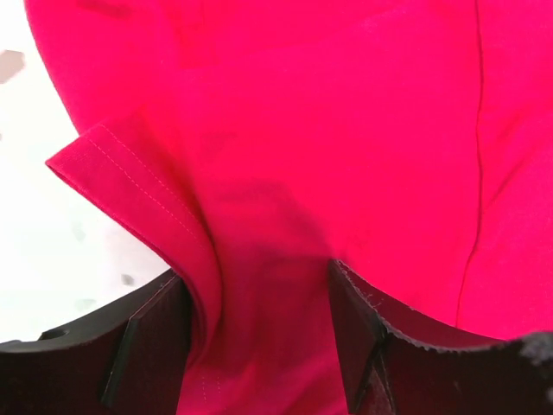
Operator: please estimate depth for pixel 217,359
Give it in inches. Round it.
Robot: It's roughly 6 inches from the lens.
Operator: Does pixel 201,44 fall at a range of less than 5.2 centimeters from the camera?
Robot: no
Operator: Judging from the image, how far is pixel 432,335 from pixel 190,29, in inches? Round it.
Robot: Just about 5 inches.
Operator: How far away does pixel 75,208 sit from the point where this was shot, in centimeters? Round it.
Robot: Its depth is about 15 centimeters.
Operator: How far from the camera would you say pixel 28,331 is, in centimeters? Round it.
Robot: Its depth is about 15 centimeters.
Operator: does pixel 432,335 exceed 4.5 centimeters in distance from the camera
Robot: yes
